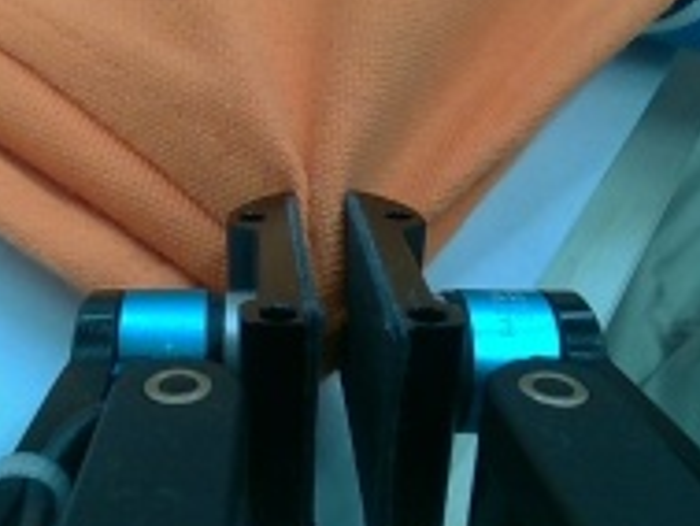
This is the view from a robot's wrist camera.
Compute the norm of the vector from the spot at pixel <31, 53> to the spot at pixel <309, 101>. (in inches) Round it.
2 in
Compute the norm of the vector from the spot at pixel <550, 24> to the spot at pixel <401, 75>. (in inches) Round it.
2 in
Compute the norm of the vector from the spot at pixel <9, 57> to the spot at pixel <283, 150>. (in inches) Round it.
2 in
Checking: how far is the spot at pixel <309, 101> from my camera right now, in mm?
137 mm
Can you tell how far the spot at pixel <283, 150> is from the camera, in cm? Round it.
13 cm
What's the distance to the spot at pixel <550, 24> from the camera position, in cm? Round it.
17 cm
